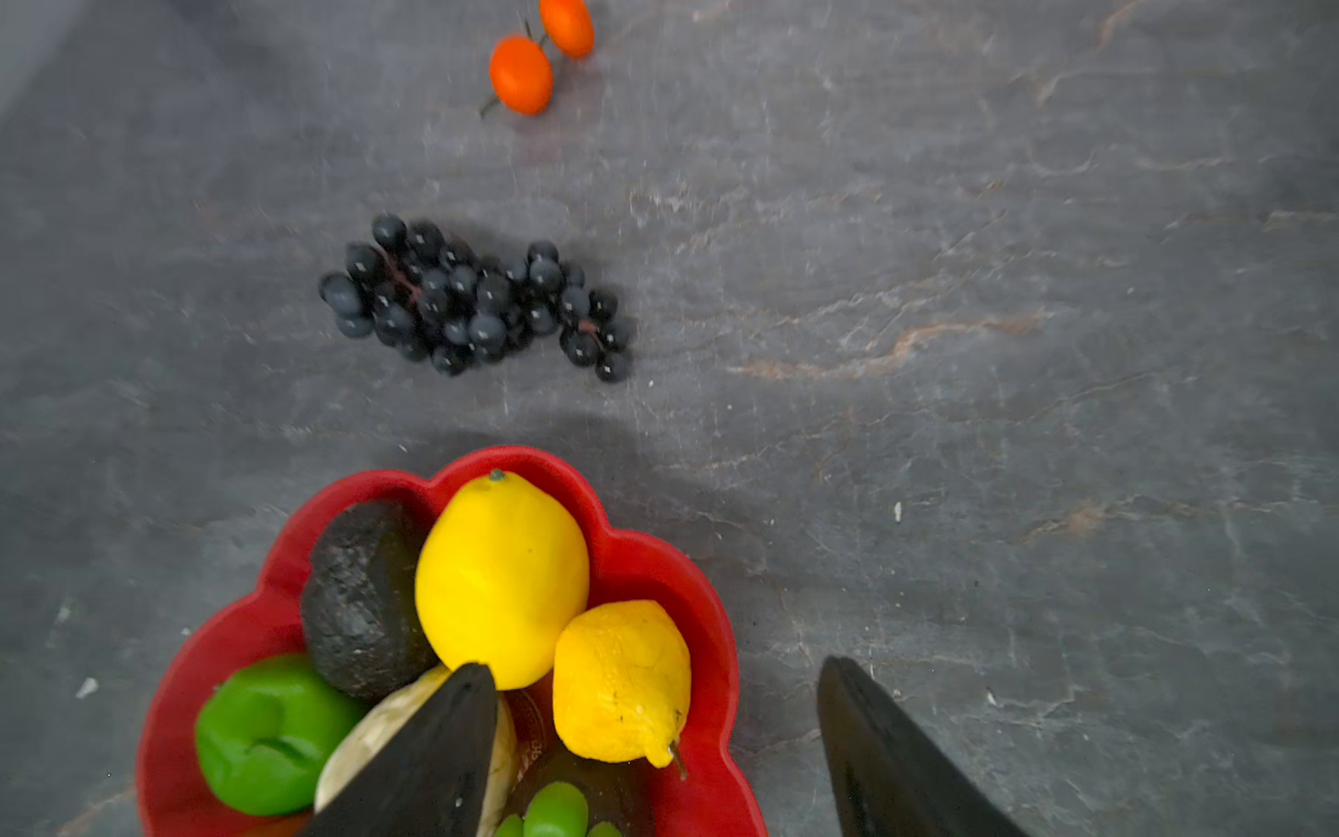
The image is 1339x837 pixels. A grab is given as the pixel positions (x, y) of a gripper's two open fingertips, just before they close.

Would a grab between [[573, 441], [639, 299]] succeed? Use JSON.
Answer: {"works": false, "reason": "slips"}

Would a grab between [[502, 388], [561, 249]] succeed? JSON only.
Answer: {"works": true}

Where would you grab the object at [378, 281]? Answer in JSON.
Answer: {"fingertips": [[446, 396], [504, 252]]}

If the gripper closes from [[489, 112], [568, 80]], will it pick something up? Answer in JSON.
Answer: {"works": true}

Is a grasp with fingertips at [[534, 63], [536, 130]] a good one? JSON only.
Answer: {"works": true}

